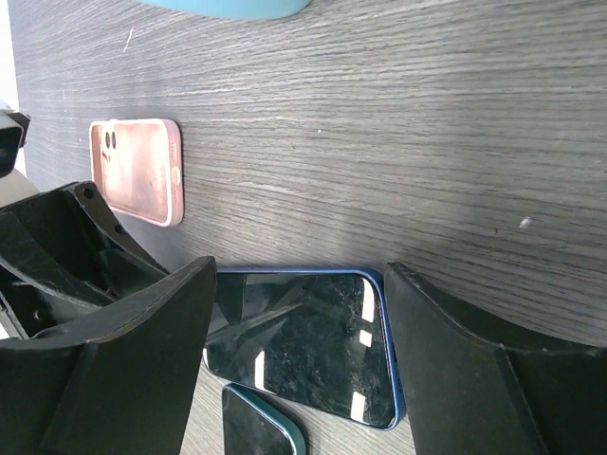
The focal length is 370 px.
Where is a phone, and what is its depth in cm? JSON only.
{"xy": [136, 154], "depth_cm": 30.1}
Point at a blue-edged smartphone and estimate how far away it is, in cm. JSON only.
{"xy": [256, 428], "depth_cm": 21.4}
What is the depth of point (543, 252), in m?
0.114
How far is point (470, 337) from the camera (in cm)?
7.5
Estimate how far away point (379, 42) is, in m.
0.143
